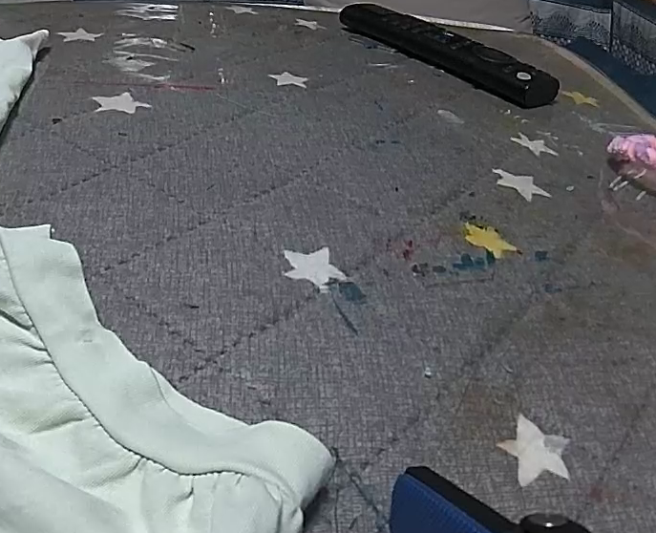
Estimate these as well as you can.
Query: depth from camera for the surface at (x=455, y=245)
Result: Around 263 mm
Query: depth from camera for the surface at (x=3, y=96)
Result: Around 306 mm
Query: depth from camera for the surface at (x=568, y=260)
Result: Around 269 mm
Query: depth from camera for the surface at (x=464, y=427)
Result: Around 186 mm
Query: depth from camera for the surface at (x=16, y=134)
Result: Around 290 mm
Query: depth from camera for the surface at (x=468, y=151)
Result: Around 338 mm
